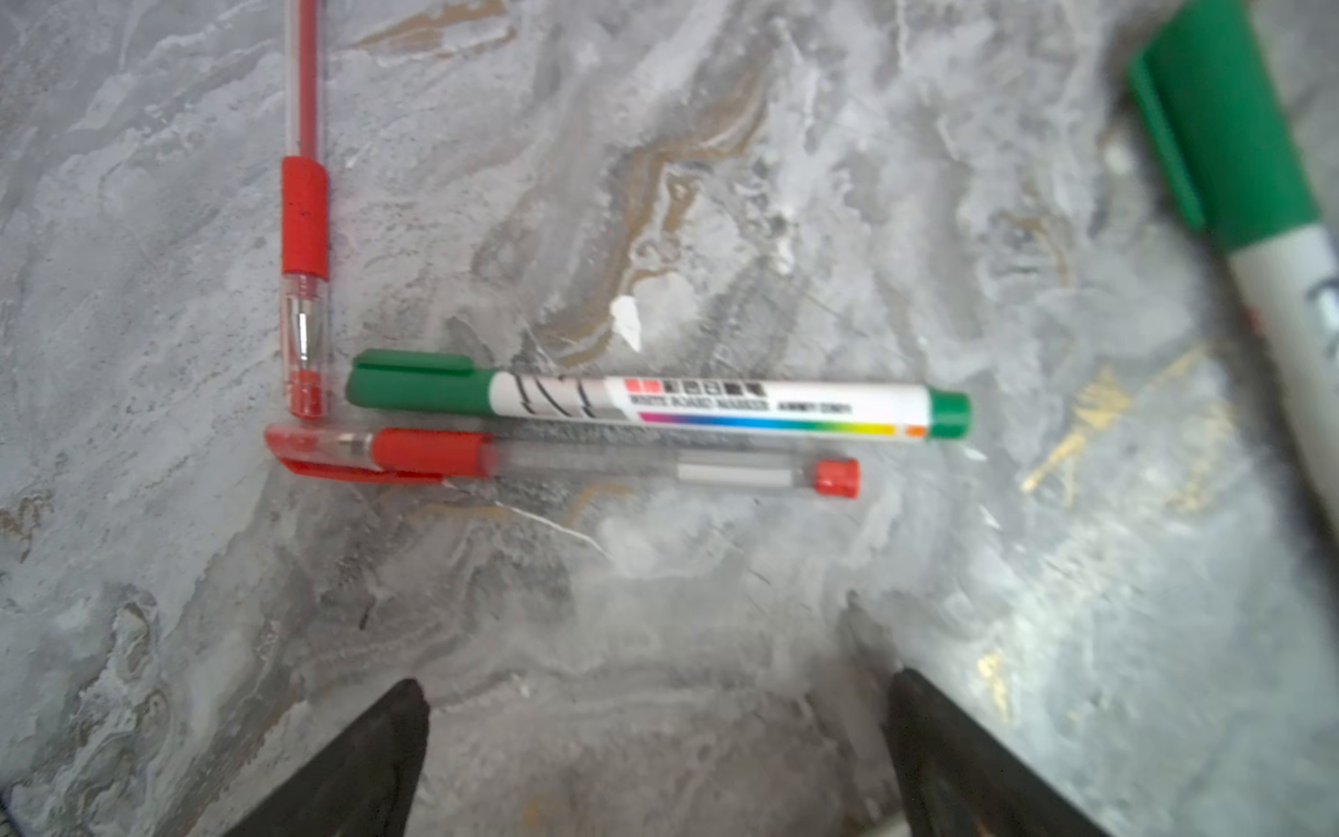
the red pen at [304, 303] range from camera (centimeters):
12.7
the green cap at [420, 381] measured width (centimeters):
1.3
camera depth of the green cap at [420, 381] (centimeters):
11.4
